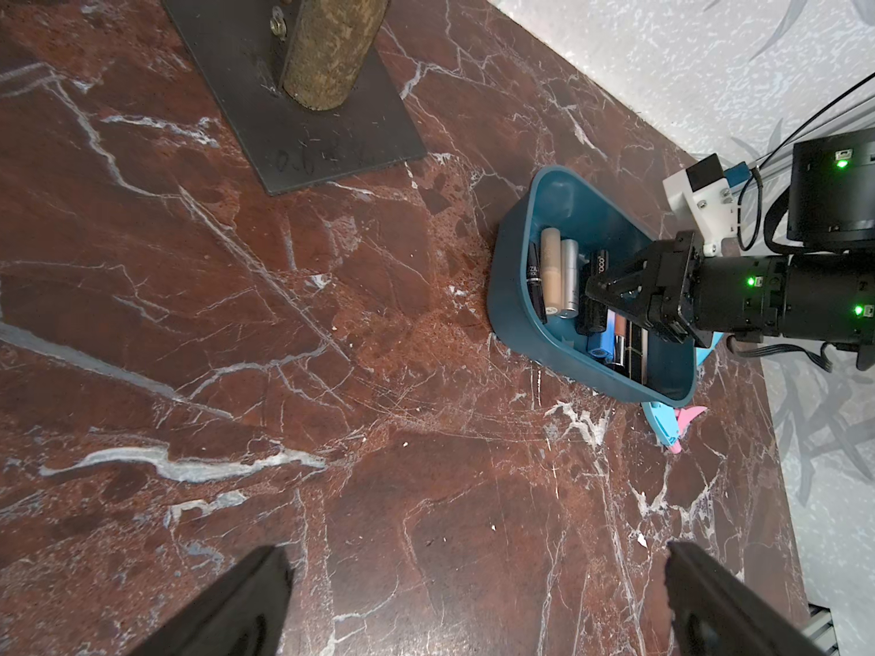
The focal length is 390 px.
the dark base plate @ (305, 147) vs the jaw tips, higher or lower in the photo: Higher.
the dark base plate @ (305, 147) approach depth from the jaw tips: 248 mm.
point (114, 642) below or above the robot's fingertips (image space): Below.
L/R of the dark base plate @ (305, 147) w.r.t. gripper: Left.
